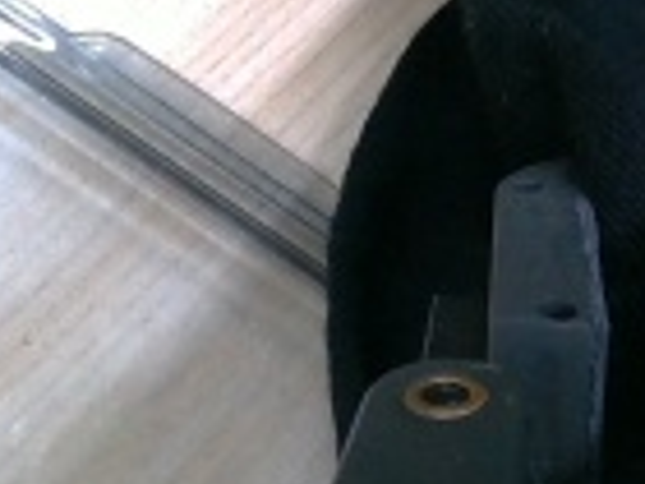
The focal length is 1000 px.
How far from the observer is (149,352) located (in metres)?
0.128

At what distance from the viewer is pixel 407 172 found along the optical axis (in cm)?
12.9

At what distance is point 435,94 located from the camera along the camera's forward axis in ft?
0.424

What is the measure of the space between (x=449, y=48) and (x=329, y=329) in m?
0.040

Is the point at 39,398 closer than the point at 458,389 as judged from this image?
No

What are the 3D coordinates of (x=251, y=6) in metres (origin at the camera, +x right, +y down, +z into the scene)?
(-0.009, -0.032, 0.141)

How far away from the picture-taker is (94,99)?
13.5 centimetres

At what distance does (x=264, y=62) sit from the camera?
5.48 inches

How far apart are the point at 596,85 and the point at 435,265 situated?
31mm

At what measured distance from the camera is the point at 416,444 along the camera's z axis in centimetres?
7.3

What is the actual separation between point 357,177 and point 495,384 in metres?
0.057

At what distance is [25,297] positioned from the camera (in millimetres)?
128

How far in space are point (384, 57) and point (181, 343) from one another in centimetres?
4.6

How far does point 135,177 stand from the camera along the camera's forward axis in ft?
0.435

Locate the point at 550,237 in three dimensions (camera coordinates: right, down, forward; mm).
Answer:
(22, 0, 96)

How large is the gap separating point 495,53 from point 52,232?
0.194ft

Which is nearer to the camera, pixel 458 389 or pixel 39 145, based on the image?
pixel 458 389

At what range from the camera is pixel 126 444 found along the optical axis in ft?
0.410

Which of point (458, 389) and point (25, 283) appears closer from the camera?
point (458, 389)

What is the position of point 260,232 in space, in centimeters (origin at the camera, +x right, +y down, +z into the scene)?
(-0.7, -0.1, 13.3)

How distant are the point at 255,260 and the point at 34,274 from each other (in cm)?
2.6
